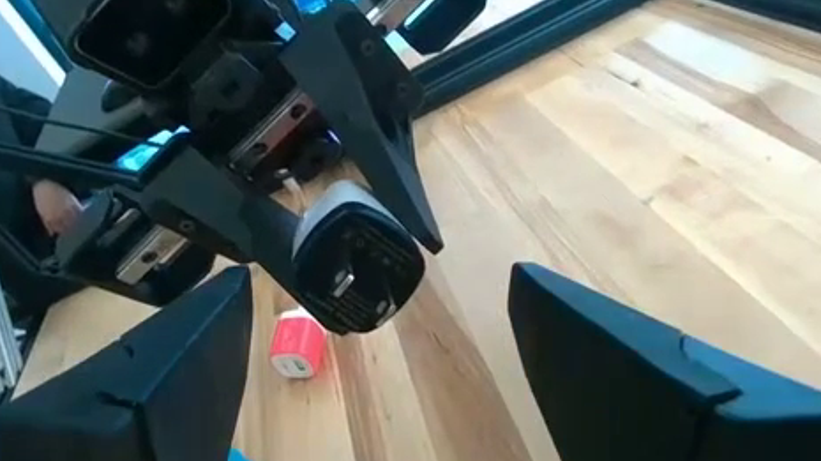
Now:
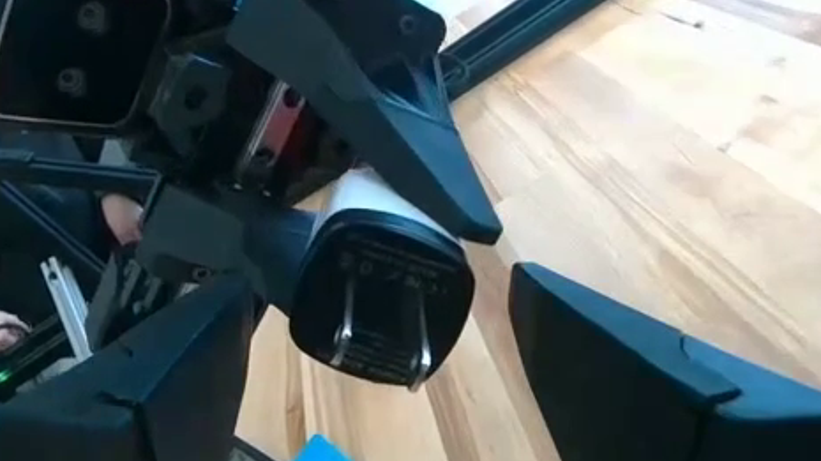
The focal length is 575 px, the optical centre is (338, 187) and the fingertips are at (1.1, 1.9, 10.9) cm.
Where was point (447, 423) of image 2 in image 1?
[363, 443]
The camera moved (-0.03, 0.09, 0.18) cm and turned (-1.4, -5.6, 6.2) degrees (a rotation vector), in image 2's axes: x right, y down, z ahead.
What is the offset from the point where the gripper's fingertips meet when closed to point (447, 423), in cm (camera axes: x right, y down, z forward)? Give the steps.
Match in image 1: (363, 443)
Lens distortion: small
Corrected for the turn = (363, 443) rotated by (1.4, 5.6, -6.2) degrees = (446, 422)
Shift in x = 446 − 447 = -1 px, too small to triangulate
Depth ≈ 31.7 cm
Right of the camera = (x − centre x) × depth / focal length = (447 − 338) × 31.7 / 575 = 6.0 cm
Down from the camera = (y − centre y) × depth / focal length = (423 − 187) × 31.7 / 575 = 13.0 cm
Offset = (right, down, depth) − fingertips = (6.0, 13.0, 31.7) − (1.1, 1.9, 10.9) = (4.9, 11.1, 20.8) cm
If I closed now, would that point be between the fingertips? no
